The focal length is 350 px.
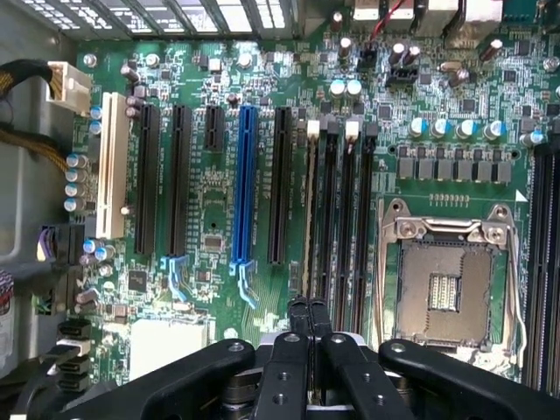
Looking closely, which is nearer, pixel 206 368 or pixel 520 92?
pixel 206 368

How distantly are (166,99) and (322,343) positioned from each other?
17.1cm

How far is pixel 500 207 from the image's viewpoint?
18.9 centimetres

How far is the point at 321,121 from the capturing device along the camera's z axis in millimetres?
194

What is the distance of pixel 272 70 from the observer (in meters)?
0.204

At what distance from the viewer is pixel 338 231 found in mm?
198

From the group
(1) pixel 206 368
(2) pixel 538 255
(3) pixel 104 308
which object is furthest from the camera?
(3) pixel 104 308

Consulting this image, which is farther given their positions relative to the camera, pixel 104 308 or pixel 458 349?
pixel 104 308

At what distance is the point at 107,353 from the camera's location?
8.54 inches

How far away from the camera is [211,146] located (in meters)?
0.199

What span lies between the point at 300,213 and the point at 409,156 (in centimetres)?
7.0

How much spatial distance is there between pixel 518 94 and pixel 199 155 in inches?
7.25

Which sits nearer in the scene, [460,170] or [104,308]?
[460,170]

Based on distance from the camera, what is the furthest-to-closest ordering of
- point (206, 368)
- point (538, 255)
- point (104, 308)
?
point (104, 308) > point (538, 255) > point (206, 368)

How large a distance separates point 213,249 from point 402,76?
5.80 inches

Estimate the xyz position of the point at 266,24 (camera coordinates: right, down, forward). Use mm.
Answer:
(-7, -104, 187)

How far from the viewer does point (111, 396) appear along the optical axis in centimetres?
7.8

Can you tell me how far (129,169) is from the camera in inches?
8.38

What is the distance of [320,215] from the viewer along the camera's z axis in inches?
7.82

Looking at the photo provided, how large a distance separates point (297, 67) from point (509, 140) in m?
0.126

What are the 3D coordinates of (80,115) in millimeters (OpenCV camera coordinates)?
(-126, -62, 218)

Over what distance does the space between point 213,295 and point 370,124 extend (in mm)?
133

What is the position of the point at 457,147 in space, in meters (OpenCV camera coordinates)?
(0.100, -0.037, 0.192)
